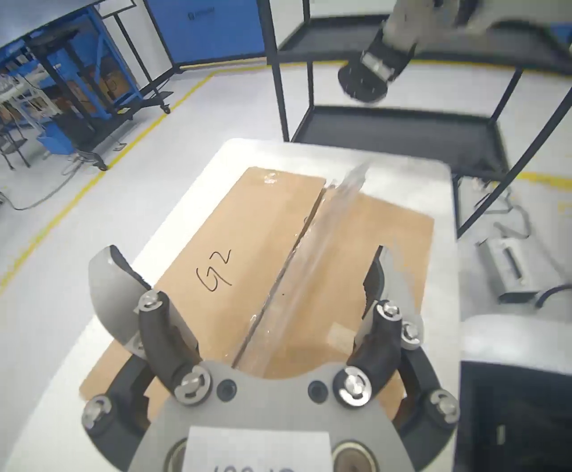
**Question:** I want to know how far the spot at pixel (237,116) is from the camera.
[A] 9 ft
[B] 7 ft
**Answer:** B

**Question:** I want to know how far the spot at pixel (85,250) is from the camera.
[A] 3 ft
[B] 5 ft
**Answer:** B

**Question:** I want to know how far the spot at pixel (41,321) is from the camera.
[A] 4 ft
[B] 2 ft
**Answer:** A

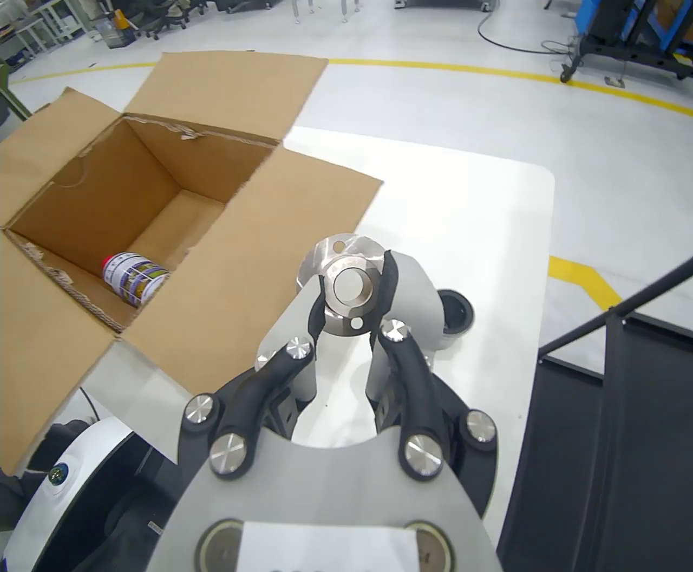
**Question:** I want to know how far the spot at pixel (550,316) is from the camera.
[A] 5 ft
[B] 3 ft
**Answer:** B

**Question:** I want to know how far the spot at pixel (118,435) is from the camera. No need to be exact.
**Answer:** 2 ft

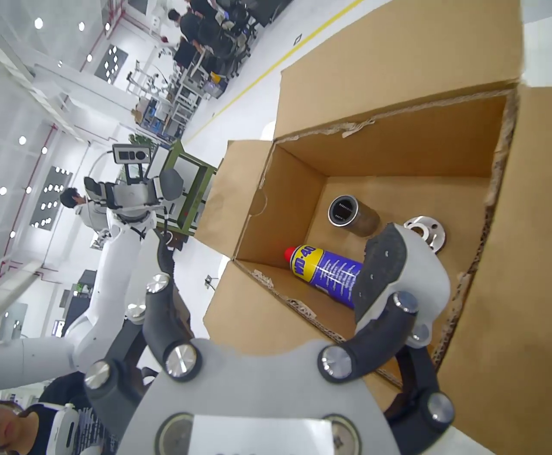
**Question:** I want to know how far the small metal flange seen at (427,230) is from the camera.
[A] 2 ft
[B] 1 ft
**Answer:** B

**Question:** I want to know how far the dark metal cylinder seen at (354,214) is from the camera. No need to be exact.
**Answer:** 1 ft

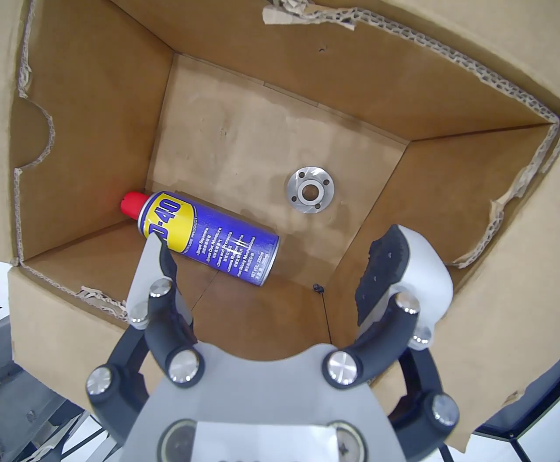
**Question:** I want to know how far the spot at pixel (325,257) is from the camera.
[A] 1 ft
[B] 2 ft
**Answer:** A

